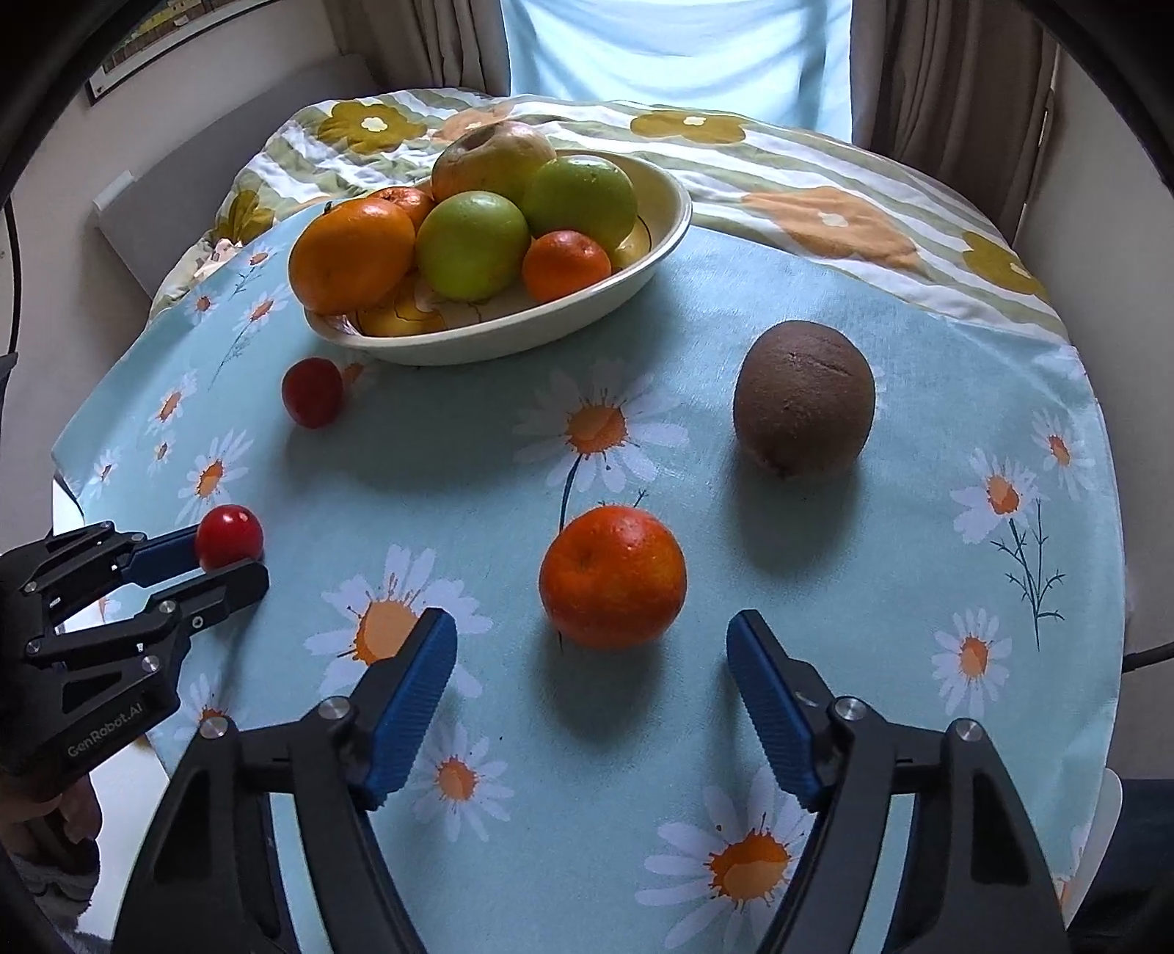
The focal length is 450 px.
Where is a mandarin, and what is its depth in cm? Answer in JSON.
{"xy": [613, 577], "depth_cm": 10.5}
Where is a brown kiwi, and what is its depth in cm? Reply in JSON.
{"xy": [803, 396], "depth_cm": 11.9}
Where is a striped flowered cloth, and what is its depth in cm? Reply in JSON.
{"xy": [807, 191], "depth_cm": 56.2}
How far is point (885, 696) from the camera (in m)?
0.107
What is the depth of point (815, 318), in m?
0.180
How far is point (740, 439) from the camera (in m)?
0.139
